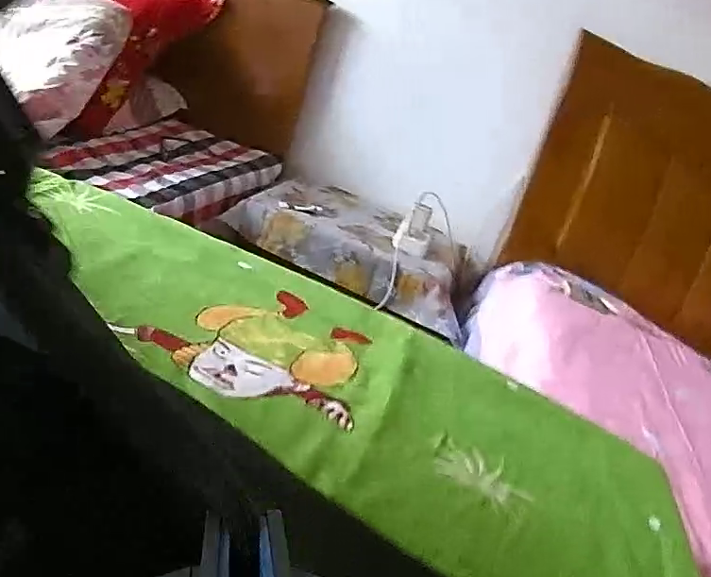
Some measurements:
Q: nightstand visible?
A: yes
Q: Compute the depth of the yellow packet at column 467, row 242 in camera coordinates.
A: No yellow packet in view, so I can't say.
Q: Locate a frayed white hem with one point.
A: I can't see the frayed white hem here.
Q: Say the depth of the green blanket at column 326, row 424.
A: 0.31 meters
